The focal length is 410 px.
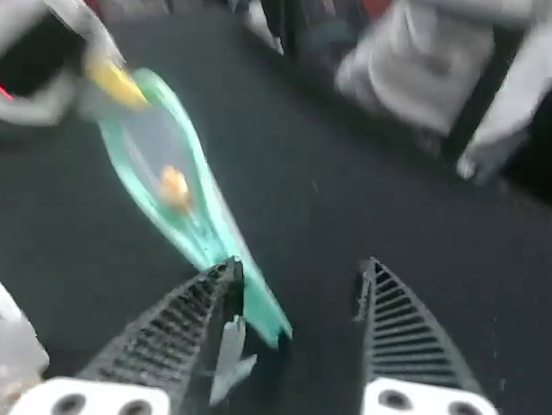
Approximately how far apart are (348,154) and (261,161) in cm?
10.8

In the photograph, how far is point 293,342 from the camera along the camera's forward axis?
336mm

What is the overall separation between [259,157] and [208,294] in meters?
0.359

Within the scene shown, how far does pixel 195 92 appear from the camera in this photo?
518 mm

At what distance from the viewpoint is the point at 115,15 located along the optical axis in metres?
0.611

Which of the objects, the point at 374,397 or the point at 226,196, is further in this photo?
the point at 226,196

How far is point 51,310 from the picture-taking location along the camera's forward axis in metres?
0.326

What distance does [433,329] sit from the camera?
0.096 metres

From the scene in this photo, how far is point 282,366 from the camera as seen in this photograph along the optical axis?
1.060 feet

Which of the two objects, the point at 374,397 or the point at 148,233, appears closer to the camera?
the point at 374,397

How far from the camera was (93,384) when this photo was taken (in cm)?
7.7

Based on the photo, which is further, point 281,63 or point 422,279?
point 281,63

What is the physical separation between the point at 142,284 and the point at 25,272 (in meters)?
0.096

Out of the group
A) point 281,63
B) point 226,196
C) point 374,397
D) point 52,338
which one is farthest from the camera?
point 281,63

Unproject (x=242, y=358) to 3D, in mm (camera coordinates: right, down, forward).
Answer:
(-26, 118, 322)

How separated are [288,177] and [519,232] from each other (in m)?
0.257

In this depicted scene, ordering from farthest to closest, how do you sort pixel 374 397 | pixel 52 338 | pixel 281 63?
pixel 281 63 > pixel 52 338 > pixel 374 397

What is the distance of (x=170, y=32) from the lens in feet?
1.964

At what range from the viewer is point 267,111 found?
514 mm

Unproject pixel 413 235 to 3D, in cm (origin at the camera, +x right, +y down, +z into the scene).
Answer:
(14.1, 2.9, 42.2)

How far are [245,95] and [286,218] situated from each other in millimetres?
201

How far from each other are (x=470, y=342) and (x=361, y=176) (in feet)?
0.656

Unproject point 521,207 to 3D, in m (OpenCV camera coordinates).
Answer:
(0.282, -0.001, 0.470)
